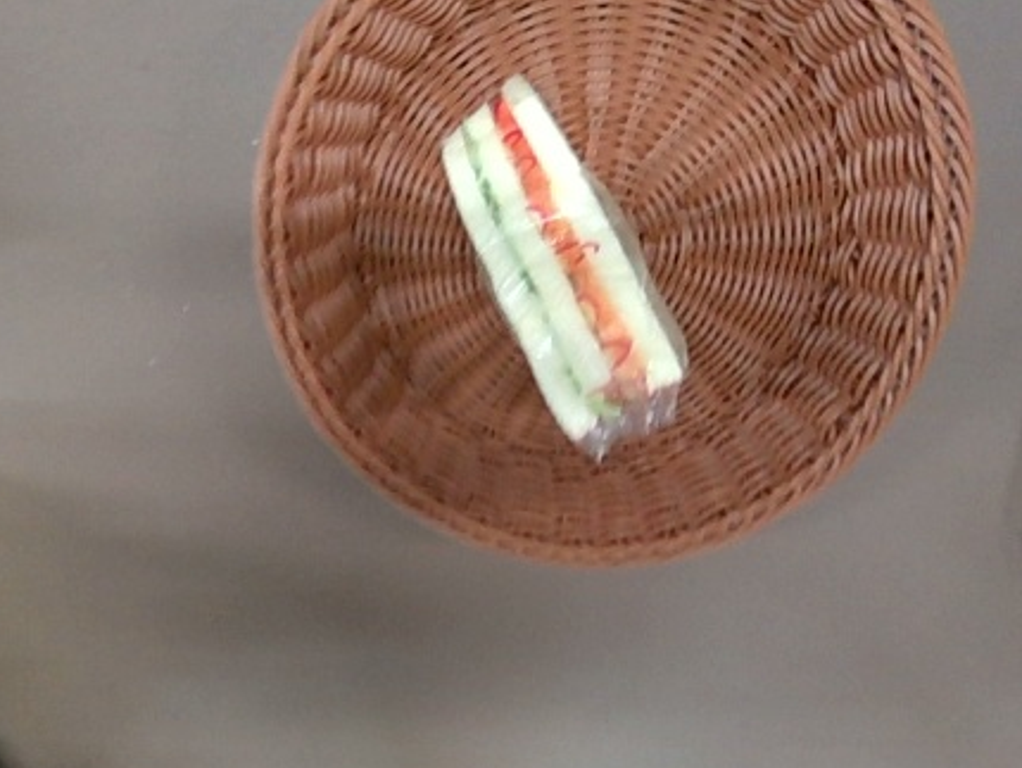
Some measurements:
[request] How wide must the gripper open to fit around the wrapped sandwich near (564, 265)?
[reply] 5.6 cm.
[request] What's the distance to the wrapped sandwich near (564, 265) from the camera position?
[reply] 34.8 cm.
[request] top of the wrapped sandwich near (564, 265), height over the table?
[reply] 12.9 cm.
